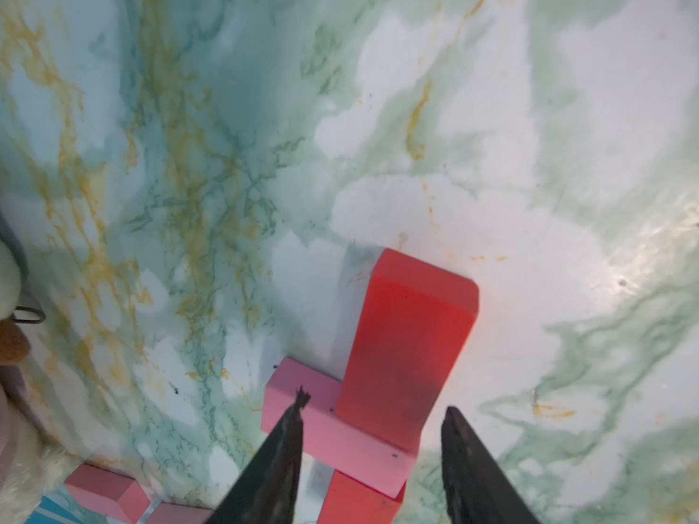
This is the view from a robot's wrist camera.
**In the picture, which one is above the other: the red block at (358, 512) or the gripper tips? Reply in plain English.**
In the picture, the gripper tips are above the red block at (358, 512).

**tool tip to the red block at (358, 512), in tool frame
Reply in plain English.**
To get to the red block at (358, 512): 0.003 meters to the left, 0.065 meters down and 0.008 meters forward.

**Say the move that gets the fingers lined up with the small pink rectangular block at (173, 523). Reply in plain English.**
Just 0.131 meters to the left and 0.166 meters down.

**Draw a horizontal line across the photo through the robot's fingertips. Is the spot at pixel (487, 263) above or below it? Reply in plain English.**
The spot at pixel (487, 263) appears above the robot's fingertips in the photo.

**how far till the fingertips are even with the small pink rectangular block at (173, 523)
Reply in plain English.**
Roughly 0.049 meters.

